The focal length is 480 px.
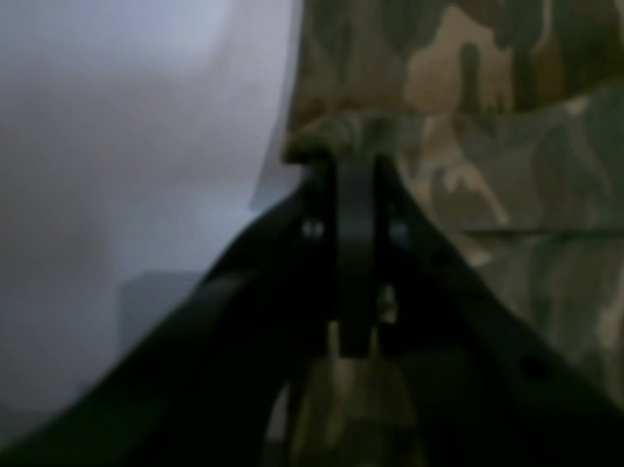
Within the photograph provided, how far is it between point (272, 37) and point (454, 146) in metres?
0.080

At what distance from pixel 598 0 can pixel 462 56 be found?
0.153 feet

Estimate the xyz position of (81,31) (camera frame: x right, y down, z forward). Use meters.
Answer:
(-0.090, -0.080, 0.190)

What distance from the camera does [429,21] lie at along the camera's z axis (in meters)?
0.147

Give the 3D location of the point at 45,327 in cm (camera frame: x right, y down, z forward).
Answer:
(-10.9, 3.8, 20.5)

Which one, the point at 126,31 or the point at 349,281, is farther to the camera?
the point at 126,31

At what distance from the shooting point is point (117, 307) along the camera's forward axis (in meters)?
0.197

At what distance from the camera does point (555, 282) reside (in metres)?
0.149

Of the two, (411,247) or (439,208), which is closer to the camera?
(411,247)

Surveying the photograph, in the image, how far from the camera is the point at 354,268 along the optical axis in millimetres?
97

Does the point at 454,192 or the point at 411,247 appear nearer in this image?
the point at 411,247

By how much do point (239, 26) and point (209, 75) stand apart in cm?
2.1

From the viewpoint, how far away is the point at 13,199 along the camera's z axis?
0.203 metres

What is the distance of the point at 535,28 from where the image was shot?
0.476 ft

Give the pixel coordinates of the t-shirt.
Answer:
[608,113]

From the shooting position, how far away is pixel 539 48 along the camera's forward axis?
5.74 inches

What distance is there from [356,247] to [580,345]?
10.0 centimetres

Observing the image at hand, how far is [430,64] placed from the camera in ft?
0.487
